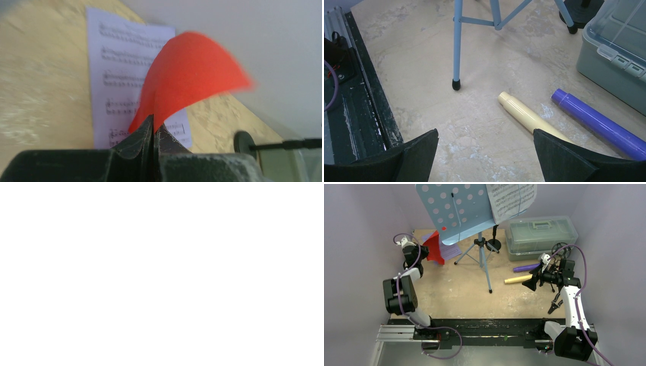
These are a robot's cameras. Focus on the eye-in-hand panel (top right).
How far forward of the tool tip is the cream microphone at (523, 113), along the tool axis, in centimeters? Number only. 11.7
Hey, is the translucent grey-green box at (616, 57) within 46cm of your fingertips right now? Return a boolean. true
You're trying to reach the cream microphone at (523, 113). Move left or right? right
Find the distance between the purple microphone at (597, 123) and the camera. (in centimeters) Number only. 27.7
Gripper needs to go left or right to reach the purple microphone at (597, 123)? right
